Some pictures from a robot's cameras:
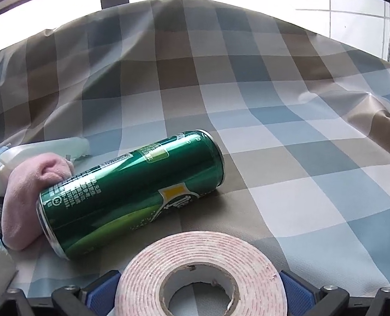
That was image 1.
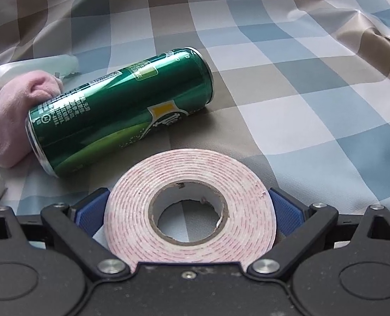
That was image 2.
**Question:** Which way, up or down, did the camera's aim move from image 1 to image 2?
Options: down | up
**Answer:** down

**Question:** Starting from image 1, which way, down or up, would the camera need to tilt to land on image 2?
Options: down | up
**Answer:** down

